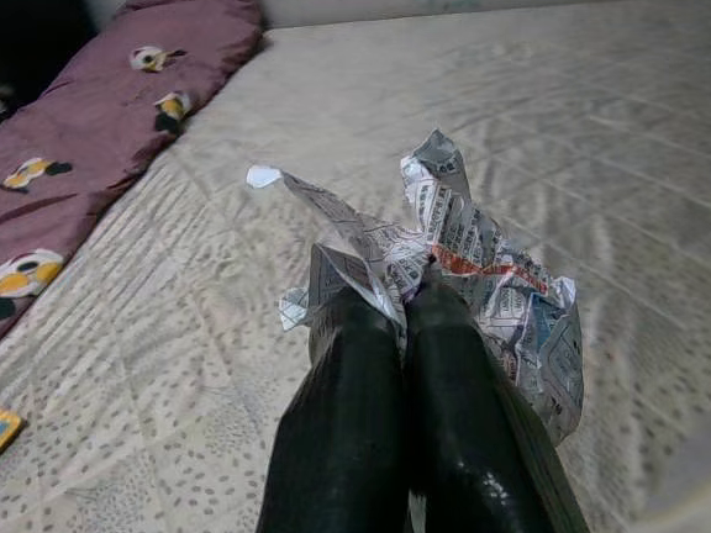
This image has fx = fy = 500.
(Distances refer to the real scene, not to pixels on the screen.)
Q: For the log: distance between the spot at pixel (470, 336) and the spot at pixel (365, 274)?
A: Approximately 2.7 centimeters.
Q: Where along the depth axis is the spot at pixel (270, 338), counting from the camera?
A: Approximately 54.6 centimeters.
Q: What is the direct line distance between the spot at pixel (611, 529) and the spot at pixel (270, 338)?
A: Approximately 35.2 centimeters.
Q: Let me know the depth of the spot at pixel (611, 529).
A: Approximately 36.0 centimeters.
Q: Looking at this photo, what's the depth of the spot at pixel (365, 274)?
A: Approximately 9.3 centimeters.
Q: i need the depth for the spot at pixel (210, 80)
A: Approximately 110.2 centimeters.
